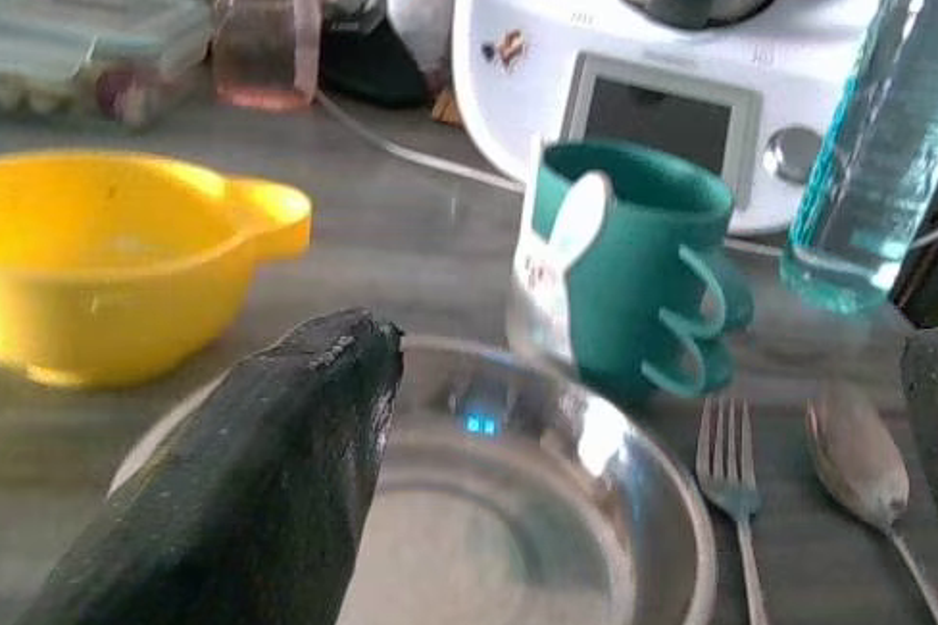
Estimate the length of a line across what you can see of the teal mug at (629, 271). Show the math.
Real size: about 9.1 cm
Edges: (515, 251), (750, 294)
Size in the image = sqrt((750 - 515)^2 + (294 - 251)^2) = 239 px
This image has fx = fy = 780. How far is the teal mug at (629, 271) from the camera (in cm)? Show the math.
Distance from the camera = focal length * real size / size in the image = 780 * 9.1 / 239 = 29.7 cm
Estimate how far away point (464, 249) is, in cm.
43.1
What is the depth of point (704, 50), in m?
0.520
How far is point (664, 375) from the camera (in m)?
0.287
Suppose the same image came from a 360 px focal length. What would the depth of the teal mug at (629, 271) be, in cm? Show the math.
Distance from the camera = focal length * real size / size in the image = 360 * 9.1 / 239 = 13.7 cm
